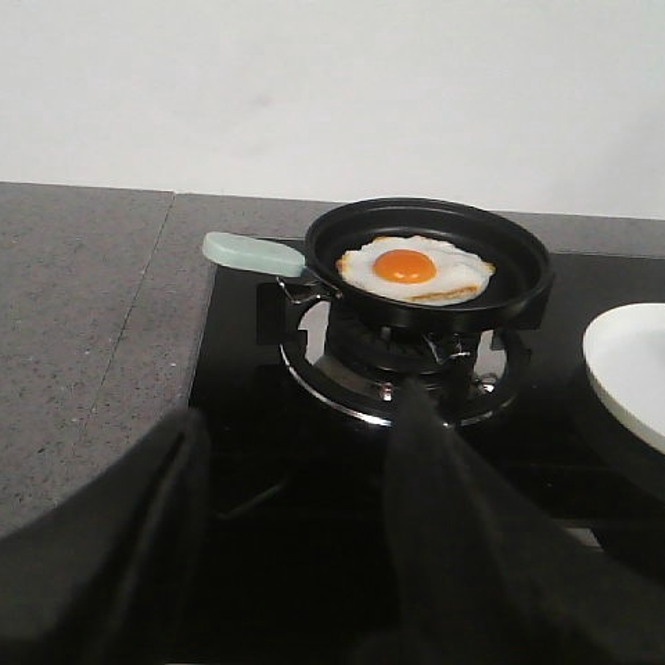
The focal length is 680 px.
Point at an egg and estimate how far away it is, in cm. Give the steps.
Pixel: (417, 269)
Edge pixels: (338, 261), (490, 277)
Apparent size = √((490 − 338)² + (277 − 261)²) = 153 px
True size ≈ 10.3 cm
Distance = focal length × true size / apparent size = 680 × 10.3 / 153 = 45.8 cm
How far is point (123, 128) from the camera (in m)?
0.683
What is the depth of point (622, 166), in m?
0.719
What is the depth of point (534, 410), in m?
0.458
